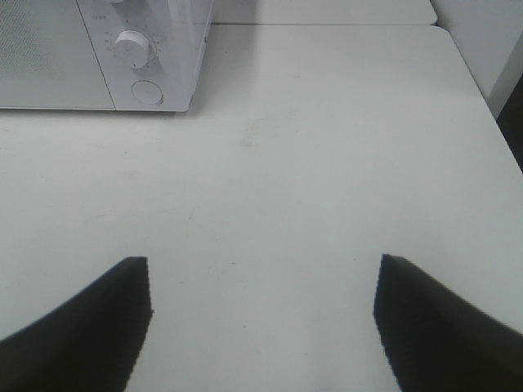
Question: Would the round button near <145, 91> be on the right or left hand side of a person facing the camera head-on?
Answer: right

Question: Of the two upright gridlines in a rule-of-thirds overlay, which one, left or right, is more distant from the microwave near <91, 55>?
Answer: right

